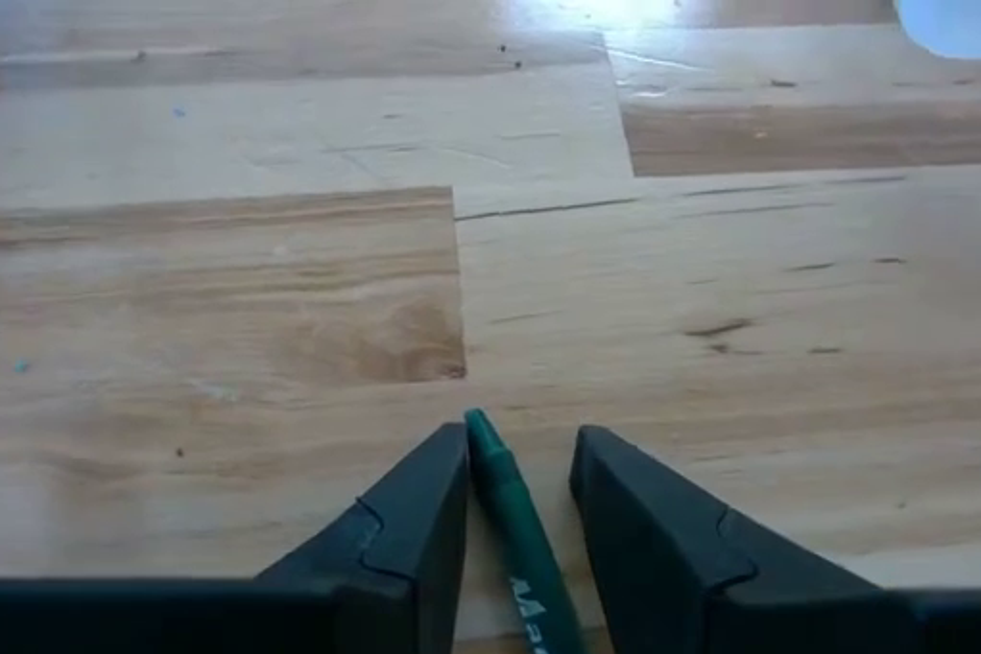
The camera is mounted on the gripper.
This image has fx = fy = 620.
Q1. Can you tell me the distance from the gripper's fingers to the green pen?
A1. Approx. 22mm

